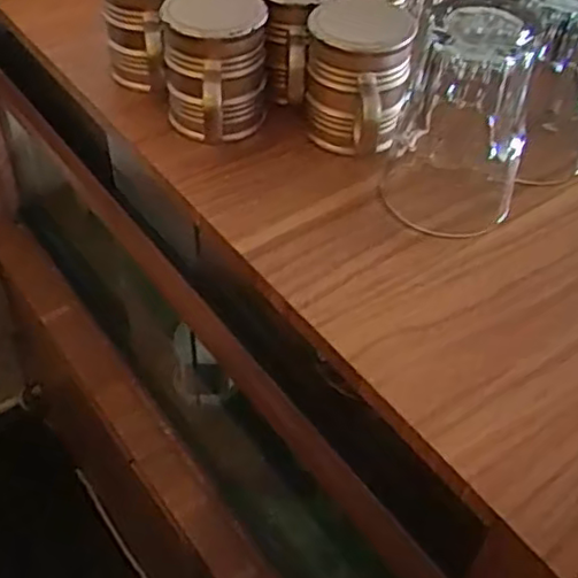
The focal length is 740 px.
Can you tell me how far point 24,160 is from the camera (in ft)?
3.54

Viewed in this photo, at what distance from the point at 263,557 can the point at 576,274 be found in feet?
1.56

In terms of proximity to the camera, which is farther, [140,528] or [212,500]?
[140,528]

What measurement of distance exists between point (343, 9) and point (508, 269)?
21.7cm

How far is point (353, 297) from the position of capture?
0.45 m

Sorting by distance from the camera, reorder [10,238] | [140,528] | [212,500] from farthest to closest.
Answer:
[140,528], [10,238], [212,500]

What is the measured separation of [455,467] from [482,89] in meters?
0.25

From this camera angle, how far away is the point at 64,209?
1.09m

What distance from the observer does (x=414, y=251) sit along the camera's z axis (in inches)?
18.65

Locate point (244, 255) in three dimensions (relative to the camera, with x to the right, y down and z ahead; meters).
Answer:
(-0.028, -0.021, 0.467)

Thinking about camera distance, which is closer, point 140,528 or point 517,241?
point 517,241

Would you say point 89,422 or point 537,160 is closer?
point 537,160

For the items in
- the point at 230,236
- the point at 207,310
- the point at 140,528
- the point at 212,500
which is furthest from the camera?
the point at 140,528

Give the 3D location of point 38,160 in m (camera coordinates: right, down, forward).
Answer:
(-0.368, -0.189, 1.072)

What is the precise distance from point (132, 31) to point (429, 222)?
0.26m

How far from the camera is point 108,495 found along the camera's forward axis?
1352mm

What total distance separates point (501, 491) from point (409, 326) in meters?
0.11

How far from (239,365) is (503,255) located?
239 mm

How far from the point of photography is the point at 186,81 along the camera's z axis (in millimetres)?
514

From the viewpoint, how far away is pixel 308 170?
1.732 ft

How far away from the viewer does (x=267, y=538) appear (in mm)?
792

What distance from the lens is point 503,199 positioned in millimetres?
497

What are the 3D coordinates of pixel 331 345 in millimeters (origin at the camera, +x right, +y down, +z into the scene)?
(24, 32, 420)
